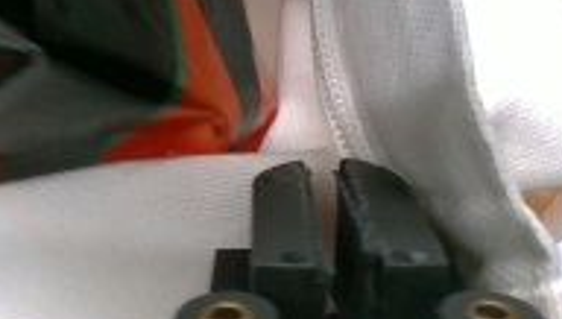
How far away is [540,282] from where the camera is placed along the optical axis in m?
0.089

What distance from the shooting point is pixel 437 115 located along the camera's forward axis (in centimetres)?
9.3

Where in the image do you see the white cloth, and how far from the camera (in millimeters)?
[458, 36], 89 millimeters

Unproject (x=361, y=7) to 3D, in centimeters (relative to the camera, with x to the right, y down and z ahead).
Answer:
(1.3, -2.4, 10.1)

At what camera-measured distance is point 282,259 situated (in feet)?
0.259

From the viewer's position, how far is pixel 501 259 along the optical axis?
9.2cm

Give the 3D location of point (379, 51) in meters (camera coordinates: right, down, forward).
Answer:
(0.015, -0.017, 0.099)

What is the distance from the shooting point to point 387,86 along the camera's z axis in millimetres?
99

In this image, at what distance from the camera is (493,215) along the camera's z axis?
0.091 meters

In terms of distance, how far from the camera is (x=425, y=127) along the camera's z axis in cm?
9.5

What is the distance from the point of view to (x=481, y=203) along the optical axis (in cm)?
9.2

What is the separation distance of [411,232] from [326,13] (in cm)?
4.7

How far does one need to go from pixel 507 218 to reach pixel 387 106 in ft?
0.082
